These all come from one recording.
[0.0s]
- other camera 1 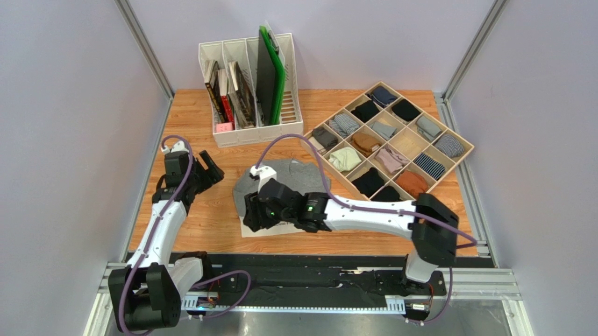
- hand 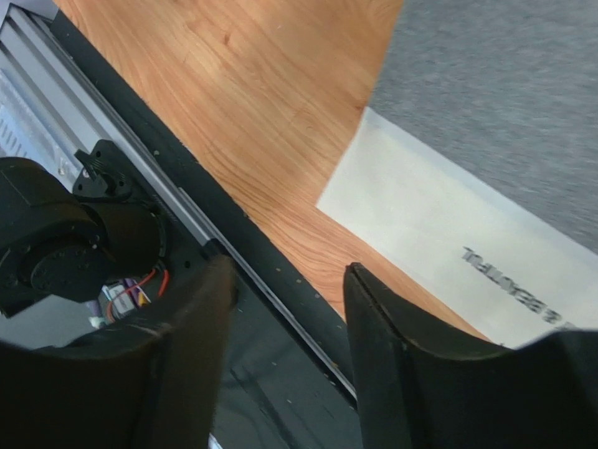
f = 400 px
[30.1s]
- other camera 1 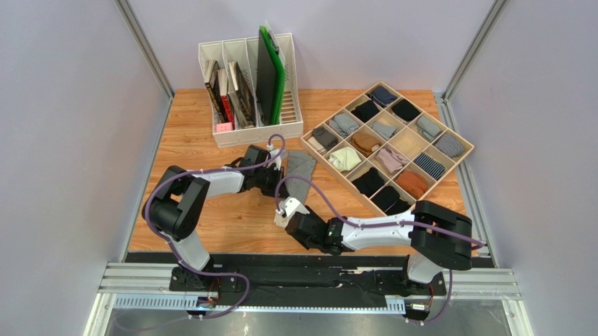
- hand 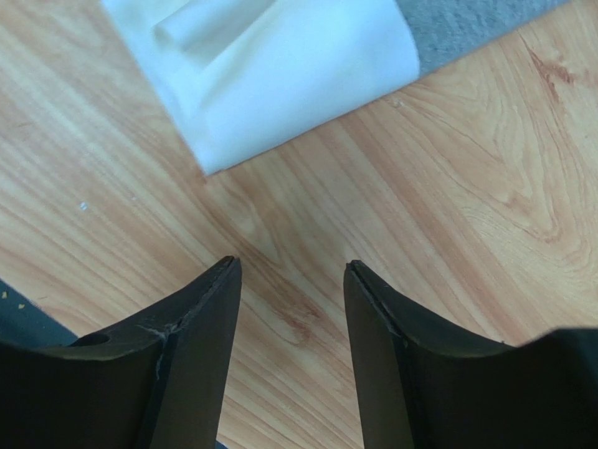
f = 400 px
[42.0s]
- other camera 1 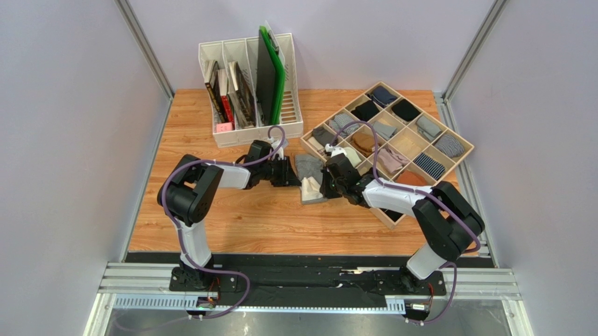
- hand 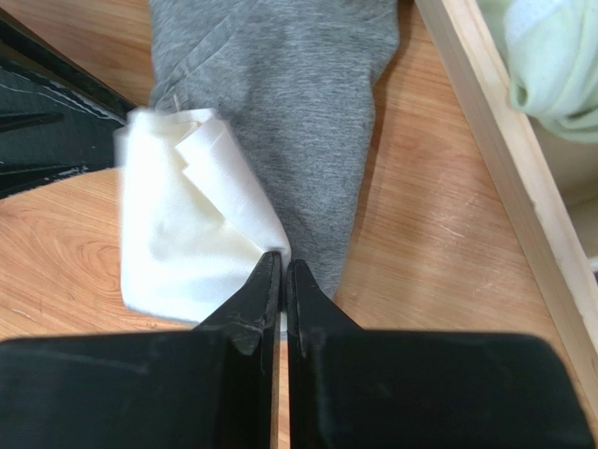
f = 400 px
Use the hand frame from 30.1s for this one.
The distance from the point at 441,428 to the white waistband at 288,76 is one hundred ten millimetres.
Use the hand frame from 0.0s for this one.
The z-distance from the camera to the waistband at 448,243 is two hundred forty-eight millimetres.
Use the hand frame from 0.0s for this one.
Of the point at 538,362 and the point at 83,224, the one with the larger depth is the point at 83,224.
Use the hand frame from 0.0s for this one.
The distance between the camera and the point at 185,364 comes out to eighty-seven millimetres.
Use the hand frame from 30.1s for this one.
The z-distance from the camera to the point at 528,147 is one hundred sixty-seven millimetres.
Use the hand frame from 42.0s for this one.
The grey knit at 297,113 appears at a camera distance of one hundred forty-eight millimetres.
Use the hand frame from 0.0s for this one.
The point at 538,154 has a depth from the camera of two hundred twenty-five millimetres.
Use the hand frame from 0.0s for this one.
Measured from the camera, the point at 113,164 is three hundred fifty-two millimetres away.
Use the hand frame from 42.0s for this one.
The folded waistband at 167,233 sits one hundred fifty millimetres from the camera.
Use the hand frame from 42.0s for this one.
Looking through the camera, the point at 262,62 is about one hundred forty-nine millimetres away.
